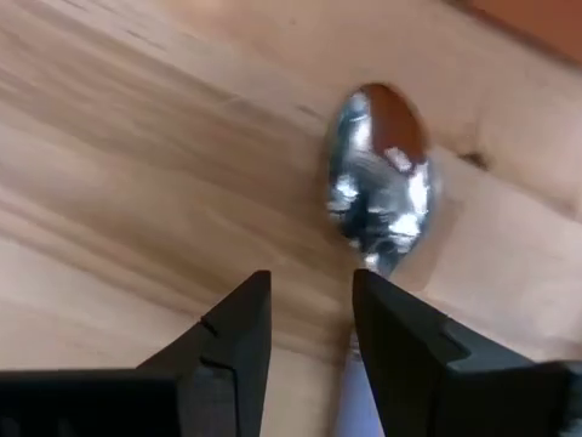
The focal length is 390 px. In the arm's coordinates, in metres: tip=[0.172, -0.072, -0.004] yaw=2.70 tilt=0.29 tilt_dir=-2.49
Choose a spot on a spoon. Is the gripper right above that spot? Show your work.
Spoon: pixel (383, 189)
Where the gripper would land: (307, 274)
Offset right in the image ≈ 0.022 m
Offset up in the image ≈ 0.027 m
Image right, in the arm's axes = (cos(yaw), sin(yaw)) = (cos(2.70), sin(2.70)) = (-0.904, 0.427)
Image up, in the arm's axes = (-sin(yaw), cos(yaw)) = (-0.427, -0.904)
Move = offset right × image right + offset up × image up = 0.022 × (-0.904, 0.427) + 0.027 × (-0.427, -0.904) = (-0.031, -0.015) m
Goal = tip + move = (0.172, -0.072) + (-0.031, -0.015) = (0.141, -0.087) m
Length of the move = √((-0.031)² + (-0.015)²) = 0.034 m
Lined up (within 0.02 m)? 0.034 ≥ 0.02, so no
